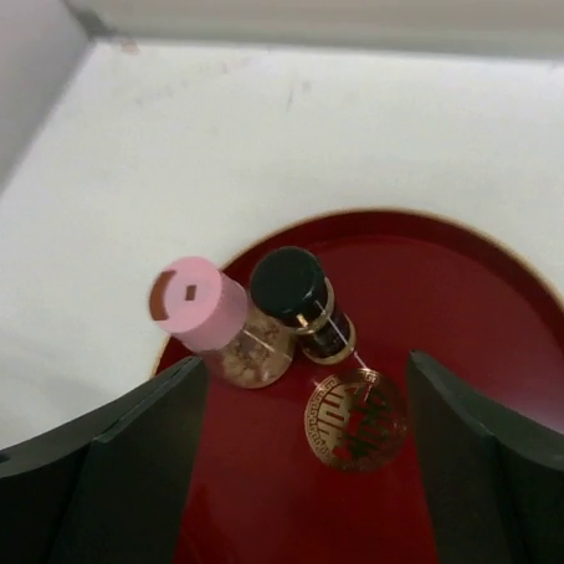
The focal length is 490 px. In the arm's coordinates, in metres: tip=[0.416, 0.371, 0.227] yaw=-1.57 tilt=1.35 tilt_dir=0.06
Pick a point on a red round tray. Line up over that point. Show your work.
Red round tray: pixel (276, 522)
Where the gripper would land: (393, 460)
Error right in the picture: about -0.079 m
Error up in the picture: about -0.034 m
Picture right, in the arm's axes = (cos(yaw), sin(yaw)) = (cos(-1.57), sin(-1.57)) = (0.001, -1.000)
Picture up, in the arm's axes = (-sin(yaw), cos(yaw)) = (1.000, 0.001)
Move = error right * picture right + error up * picture up = -0.079 * (0.001, -1.000) + (-0.034) * (1.000, 0.001) = (-0.034, 0.079) m
New position = tip + move = (0.416, 0.371) + (-0.034, 0.079) = (0.382, 0.450) m
Distance to move = sqrt((-0.034)^2 + 0.079^2) = 0.086 m
Lined up to begin with (within 0.02 m)? 0.086 >= 0.02, so no
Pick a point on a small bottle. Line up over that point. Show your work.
Small bottle: pixel (199, 304)
Where the gripper would land: (393, 460)
Error right in the picture: about -0.084 m
Error up in the picture: about 0.069 m
Picture right, in the arm's axes = (cos(yaw), sin(yaw)) = (cos(-1.57), sin(-1.57)) = (0.001, -1.000)
Picture up, in the arm's axes = (-sin(yaw), cos(yaw)) = (1.000, 0.001)
Move = error right * picture right + error up * picture up = -0.084 * (0.001, -1.000) + 0.069 * (1.000, 0.001) = (0.069, 0.084) m
New position = tip + move = (0.416, 0.371) + (0.069, 0.084) = (0.485, 0.455) m
Distance to move = sqrt(0.069^2 + 0.084^2) = 0.109 m
Lined up to begin with (within 0.02 m)? 0.109 >= 0.02, so no
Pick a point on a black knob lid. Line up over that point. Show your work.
Black knob lid: pixel (287, 280)
Where the gripper would land: (393, 460)
Error right in the picture: about -0.035 m
Error up in the picture: about 0.078 m
Picture right, in the arm's axes = (cos(yaw), sin(yaw)) = (cos(-1.57), sin(-1.57)) = (0.001, -1.000)
Picture up, in the arm's axes = (-sin(yaw), cos(yaw)) = (1.000, 0.001)
Move = error right * picture right + error up * picture up = -0.035 * (0.001, -1.000) + 0.078 * (1.000, 0.001) = (0.078, 0.035) m
New position = tip + move = (0.416, 0.371) + (0.078, 0.035) = (0.494, 0.406) m
Distance to move = sqrt(0.078^2 + 0.035^2) = 0.085 m
Lined up to begin with (within 0.02 m)? 0.085 >= 0.02, so no
